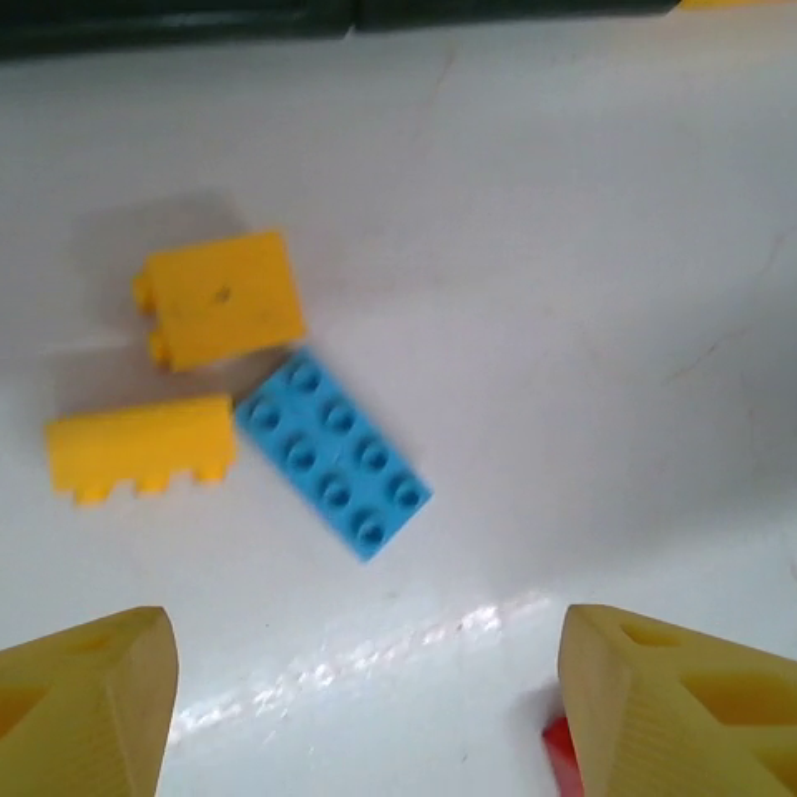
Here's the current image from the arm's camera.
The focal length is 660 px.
Question: Measuring distance in pixels from the image's bottom edge, which of the yellow brick at x=140, y=444 or the yellow lego at x=224, y=299 is farther?
Answer: the yellow lego

Question: Which edge of the yellow brick at x=140, y=444, left or right as the camera sees it, should a person grab to hold it at the end nearest the gripper?
Answer: right

Question: In a left-to-right scan of the image, is the yellow brick at x=140, y=444 met after or before the midpoint?
Answer: before

